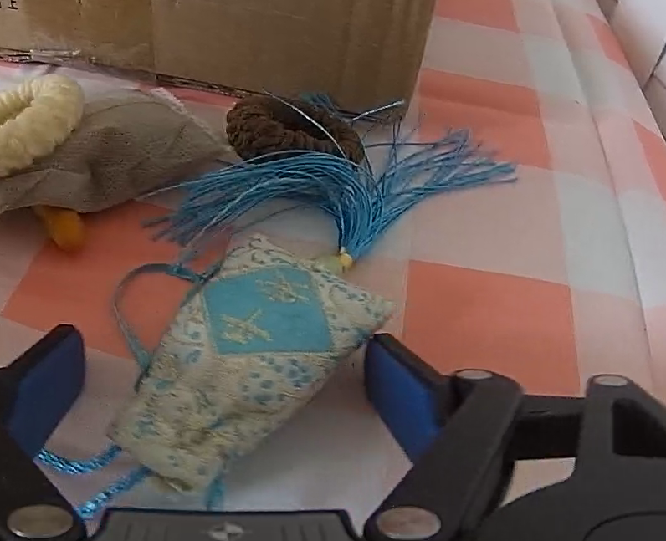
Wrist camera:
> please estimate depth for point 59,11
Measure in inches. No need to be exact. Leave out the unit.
8
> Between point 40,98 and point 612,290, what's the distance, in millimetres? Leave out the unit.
197
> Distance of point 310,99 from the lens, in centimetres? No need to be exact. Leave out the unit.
23
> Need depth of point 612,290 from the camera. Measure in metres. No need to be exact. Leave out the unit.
0.20
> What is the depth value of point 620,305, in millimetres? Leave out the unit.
200
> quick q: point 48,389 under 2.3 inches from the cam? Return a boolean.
false
